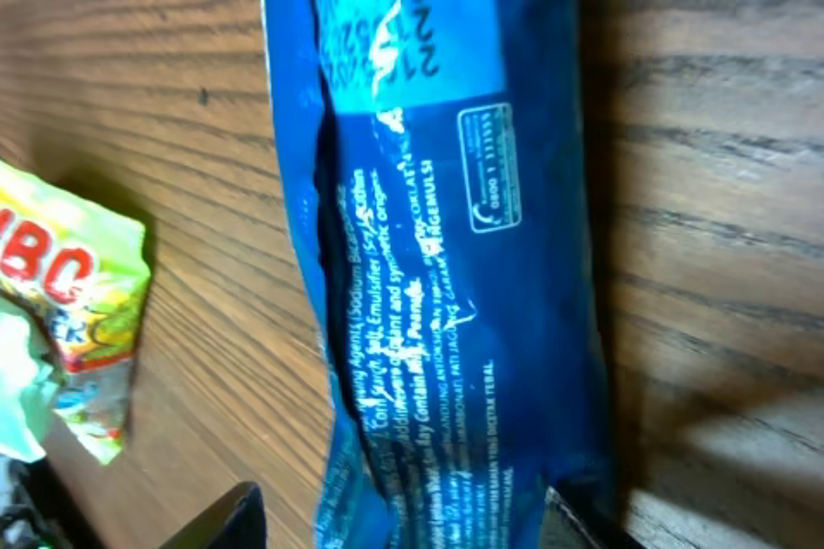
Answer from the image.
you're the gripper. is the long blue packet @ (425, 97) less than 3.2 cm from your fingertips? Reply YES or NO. NO
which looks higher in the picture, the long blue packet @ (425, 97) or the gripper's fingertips the long blue packet @ (425, 97)
